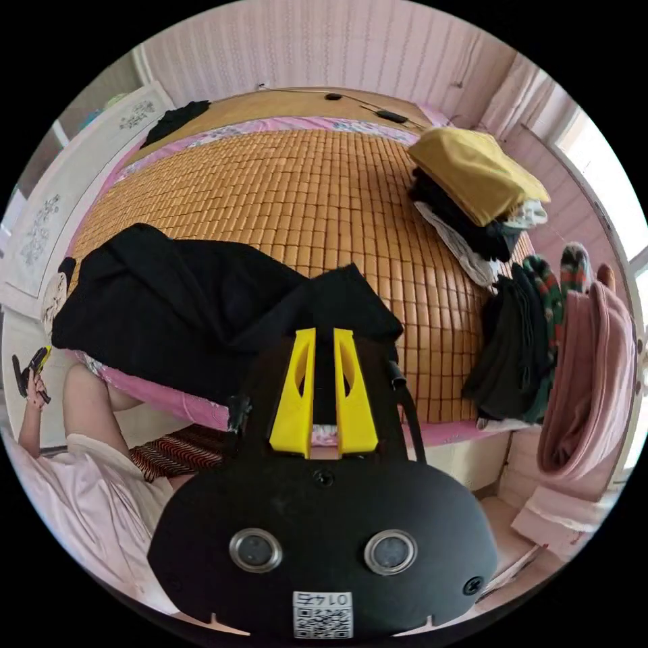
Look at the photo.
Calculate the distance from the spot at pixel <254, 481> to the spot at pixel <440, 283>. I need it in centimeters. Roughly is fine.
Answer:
approximately 42 cm
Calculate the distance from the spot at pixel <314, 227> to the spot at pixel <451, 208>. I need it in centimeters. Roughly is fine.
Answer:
approximately 31 cm
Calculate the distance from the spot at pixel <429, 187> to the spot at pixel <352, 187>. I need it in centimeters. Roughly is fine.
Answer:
approximately 19 cm
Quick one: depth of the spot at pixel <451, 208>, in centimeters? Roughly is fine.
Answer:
approximately 31 cm
